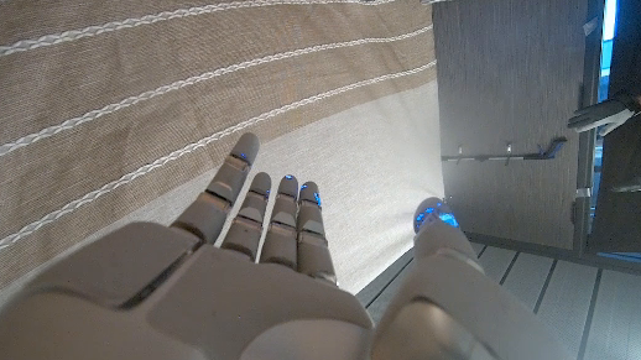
Distance of point column 312, row 132 from the lens (cm)? 69
Distance of point column 287, row 147 relative to point column 312, row 132 (cm)? 8
Give the 3D distance separating point column 416, row 60 and point column 583, row 90. Answer in cm. 92
the depth at point column 408, row 162 (cm)? 92
At what distance from the camera does point column 589, row 71 appear (cm)? 126
Point column 68, row 160 or point column 287, row 147: which one is nearer the camera? point column 68, row 160
how far away is point column 583, row 90 from the camera in this shot
Answer in cm. 129
Say how far point column 68, row 160 is from point column 589, row 71. Answer in cm. 177
